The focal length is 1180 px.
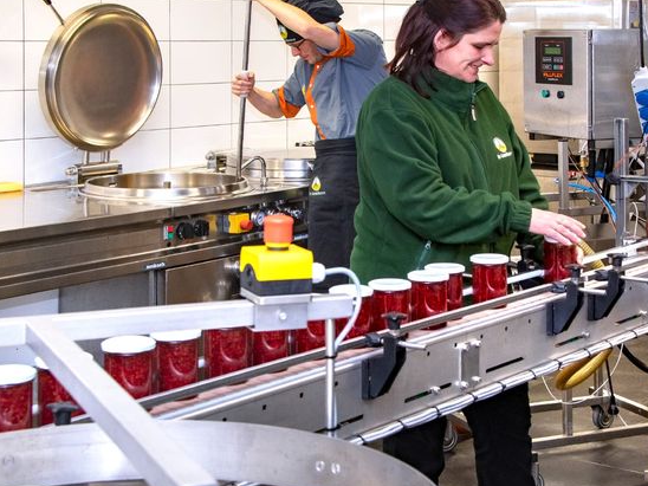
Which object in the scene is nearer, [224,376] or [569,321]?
[224,376]

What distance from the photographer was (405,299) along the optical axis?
2339 millimetres

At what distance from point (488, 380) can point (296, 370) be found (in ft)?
1.79

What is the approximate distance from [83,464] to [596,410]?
320 cm

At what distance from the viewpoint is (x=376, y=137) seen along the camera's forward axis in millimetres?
2760

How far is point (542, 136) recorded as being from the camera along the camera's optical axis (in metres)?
5.44

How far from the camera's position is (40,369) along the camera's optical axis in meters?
1.78

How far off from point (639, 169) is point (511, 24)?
1.22m

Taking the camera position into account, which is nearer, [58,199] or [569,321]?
[569,321]

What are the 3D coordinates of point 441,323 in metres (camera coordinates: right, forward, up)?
(0.23, 2.34, -0.16)

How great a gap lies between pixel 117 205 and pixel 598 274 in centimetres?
186

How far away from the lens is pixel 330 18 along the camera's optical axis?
14.2 ft

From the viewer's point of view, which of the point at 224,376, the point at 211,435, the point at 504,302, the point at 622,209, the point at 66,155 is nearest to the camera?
the point at 211,435

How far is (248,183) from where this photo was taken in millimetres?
4580

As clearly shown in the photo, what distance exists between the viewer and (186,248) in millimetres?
4133

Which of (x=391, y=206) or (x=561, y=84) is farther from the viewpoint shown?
(x=561, y=84)

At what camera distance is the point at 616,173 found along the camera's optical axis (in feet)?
12.1

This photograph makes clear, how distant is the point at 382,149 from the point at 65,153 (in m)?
2.05

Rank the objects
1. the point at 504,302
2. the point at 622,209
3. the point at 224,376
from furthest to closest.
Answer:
the point at 622,209, the point at 504,302, the point at 224,376

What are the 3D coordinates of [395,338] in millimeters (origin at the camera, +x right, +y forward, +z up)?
(126, 2098, -169)

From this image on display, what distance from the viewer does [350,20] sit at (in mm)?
5599

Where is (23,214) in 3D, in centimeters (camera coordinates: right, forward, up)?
(-96, 375, 9)

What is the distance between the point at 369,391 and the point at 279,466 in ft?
1.92
